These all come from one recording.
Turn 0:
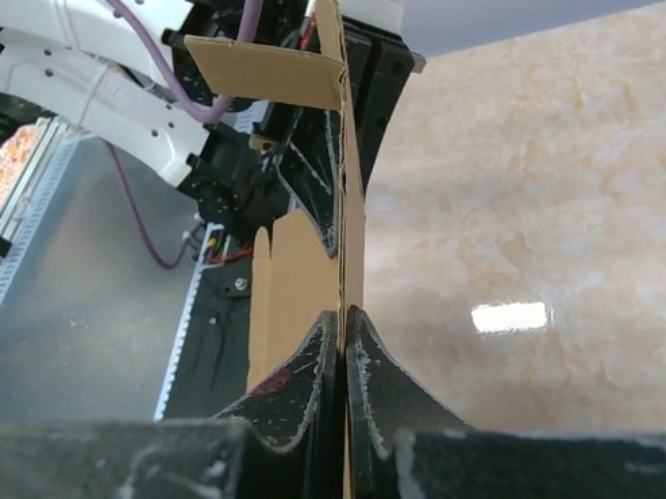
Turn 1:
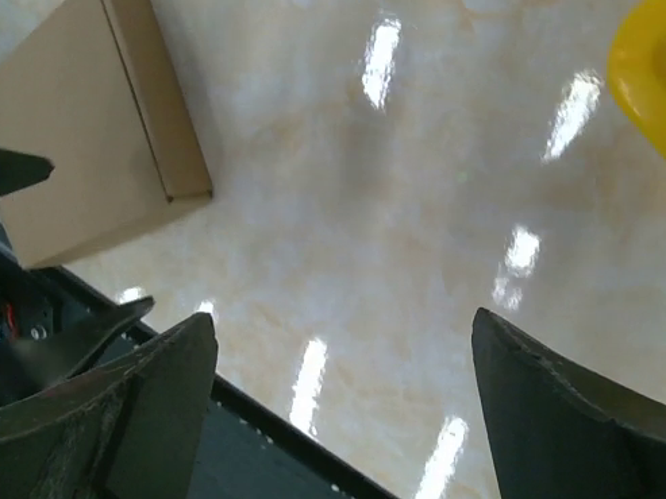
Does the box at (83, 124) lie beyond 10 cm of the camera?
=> Yes
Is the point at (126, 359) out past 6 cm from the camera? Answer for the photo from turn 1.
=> Yes
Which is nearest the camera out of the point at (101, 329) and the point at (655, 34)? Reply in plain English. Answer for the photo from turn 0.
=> Looks like the point at (655, 34).
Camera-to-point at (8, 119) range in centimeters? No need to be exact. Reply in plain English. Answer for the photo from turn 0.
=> It's 274 cm away.
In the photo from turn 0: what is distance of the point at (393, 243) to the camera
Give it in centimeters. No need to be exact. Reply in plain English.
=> Maybe 58 cm.
